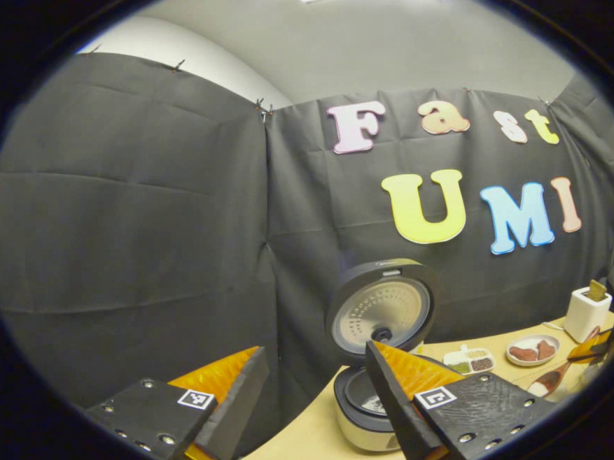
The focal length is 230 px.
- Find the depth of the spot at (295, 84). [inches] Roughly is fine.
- 117 in
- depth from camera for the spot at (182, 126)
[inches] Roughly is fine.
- 29 in
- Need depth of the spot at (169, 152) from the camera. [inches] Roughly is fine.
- 26 in
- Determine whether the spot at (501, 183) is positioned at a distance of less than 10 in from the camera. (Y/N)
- N
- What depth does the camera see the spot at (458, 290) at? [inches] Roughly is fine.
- 28 in
